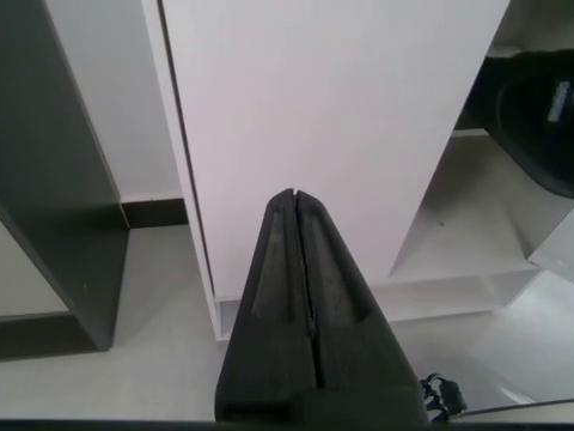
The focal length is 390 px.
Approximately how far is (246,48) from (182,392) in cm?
50.4

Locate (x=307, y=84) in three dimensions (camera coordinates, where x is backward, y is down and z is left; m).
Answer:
(-0.318, -0.106, -0.017)

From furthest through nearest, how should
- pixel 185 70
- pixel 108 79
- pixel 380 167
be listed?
1. pixel 108 79
2. pixel 380 167
3. pixel 185 70

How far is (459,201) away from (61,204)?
2.022 ft

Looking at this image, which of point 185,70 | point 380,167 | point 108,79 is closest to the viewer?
point 185,70

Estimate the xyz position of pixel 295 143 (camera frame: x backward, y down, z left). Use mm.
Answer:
(-360, -66, -8)

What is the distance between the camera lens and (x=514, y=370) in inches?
25.69

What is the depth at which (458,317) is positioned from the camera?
0.707m

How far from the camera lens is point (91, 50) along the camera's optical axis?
0.533 m

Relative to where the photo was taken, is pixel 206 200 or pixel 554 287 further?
pixel 554 287

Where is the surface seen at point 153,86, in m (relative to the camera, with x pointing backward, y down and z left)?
(-0.584, -0.196, 0.203)

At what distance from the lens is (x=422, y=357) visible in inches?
25.76

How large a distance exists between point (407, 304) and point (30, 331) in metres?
0.618

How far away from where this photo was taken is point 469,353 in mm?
665

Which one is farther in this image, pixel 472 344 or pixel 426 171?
pixel 472 344

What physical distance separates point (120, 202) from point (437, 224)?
0.573 meters

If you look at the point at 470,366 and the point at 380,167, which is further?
the point at 470,366

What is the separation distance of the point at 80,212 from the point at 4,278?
0.140 meters

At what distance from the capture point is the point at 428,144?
39.0 cm

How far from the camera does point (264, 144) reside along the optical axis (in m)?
0.355

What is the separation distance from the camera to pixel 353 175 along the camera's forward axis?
1.328 feet

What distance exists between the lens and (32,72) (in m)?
0.438

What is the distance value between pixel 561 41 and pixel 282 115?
44.8 centimetres
